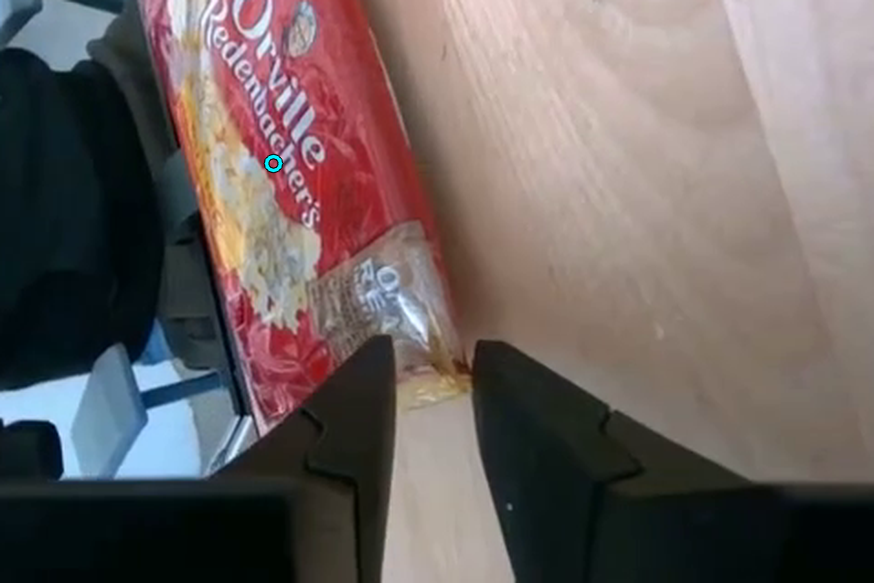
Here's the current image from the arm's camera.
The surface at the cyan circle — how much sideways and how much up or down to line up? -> 0.04 meters to the left, 0.03 meters up.
